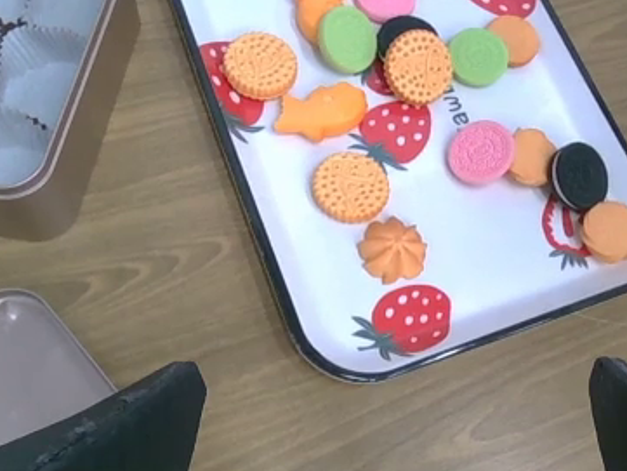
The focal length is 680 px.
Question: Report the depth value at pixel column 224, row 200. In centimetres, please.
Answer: 43.6 cm

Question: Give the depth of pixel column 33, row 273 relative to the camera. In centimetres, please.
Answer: 40.7 cm

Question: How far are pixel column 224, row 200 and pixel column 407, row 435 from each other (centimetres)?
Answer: 18.2 cm

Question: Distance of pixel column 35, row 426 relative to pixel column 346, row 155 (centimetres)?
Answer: 23.7 cm

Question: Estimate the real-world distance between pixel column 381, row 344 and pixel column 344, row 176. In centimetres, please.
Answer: 10.9 cm

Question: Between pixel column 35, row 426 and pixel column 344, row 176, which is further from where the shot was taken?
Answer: Pixel column 344, row 176

